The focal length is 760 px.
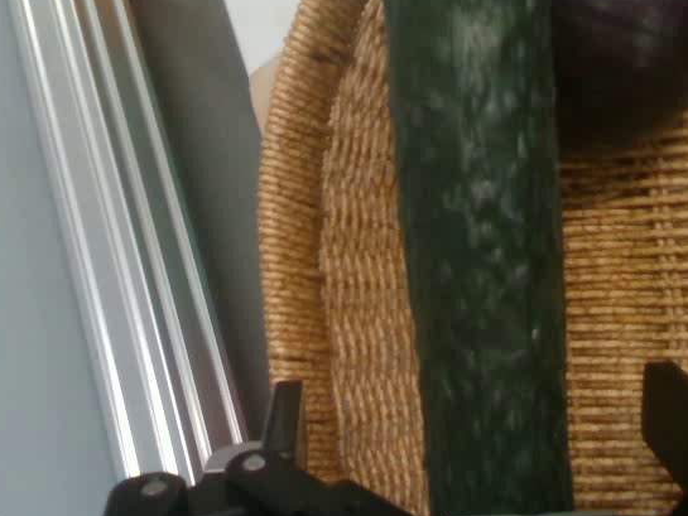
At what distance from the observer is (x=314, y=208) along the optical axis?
10.25 inches

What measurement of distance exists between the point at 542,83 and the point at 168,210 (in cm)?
34.1

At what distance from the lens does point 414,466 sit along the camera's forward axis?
0.854 ft

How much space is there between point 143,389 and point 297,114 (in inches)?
9.11

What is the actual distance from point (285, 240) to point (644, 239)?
4.48 inches

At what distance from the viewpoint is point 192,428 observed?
1.371ft

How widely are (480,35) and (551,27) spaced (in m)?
0.035

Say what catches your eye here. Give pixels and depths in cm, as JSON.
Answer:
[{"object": "onion", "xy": [633, 42], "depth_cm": 19.4}, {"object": "cucumber", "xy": [481, 244], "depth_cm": 17.2}]

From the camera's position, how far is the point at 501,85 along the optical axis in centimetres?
17.1

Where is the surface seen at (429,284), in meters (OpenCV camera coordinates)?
(0.020, 0.006, 0.178)

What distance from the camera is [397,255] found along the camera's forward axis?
26.8 cm

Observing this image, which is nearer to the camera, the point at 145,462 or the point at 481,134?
the point at 481,134

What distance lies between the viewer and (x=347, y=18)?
25.1cm

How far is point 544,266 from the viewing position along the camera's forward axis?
0.174m

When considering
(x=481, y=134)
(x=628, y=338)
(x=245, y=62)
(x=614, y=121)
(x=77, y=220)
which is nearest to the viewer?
(x=481, y=134)

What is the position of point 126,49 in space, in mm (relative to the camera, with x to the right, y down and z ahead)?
(-140, -135, 497)

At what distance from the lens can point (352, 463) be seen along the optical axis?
0.260 meters

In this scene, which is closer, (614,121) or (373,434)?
(614,121)
